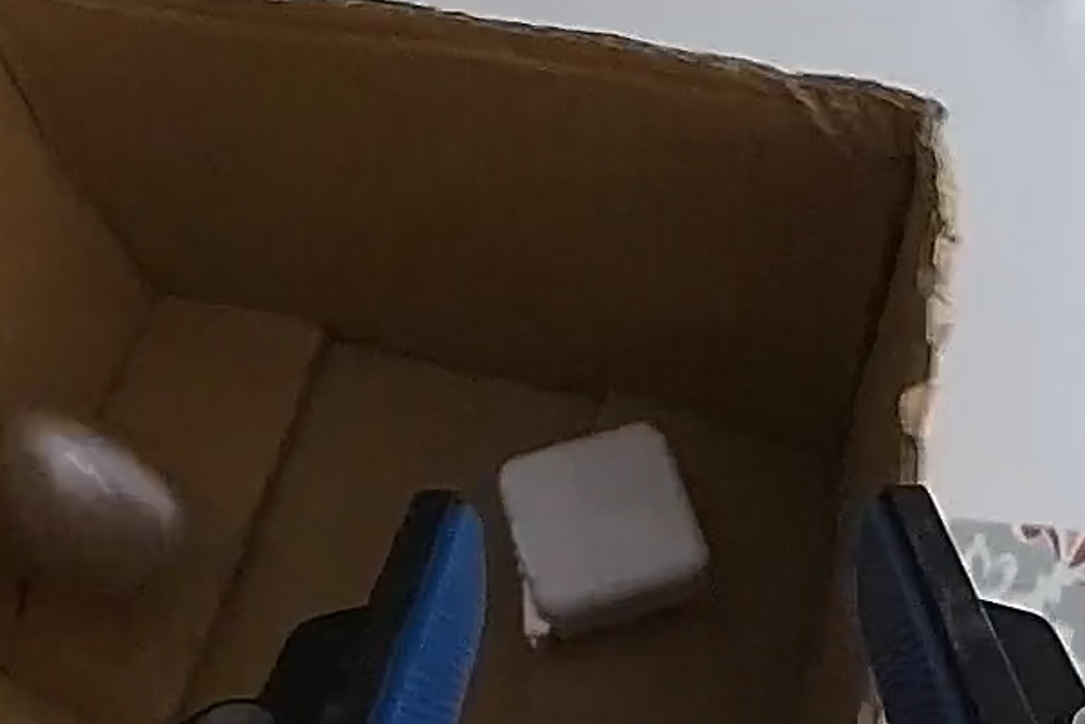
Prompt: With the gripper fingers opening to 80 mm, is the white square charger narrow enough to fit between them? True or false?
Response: true

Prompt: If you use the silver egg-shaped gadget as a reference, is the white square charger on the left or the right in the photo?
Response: right

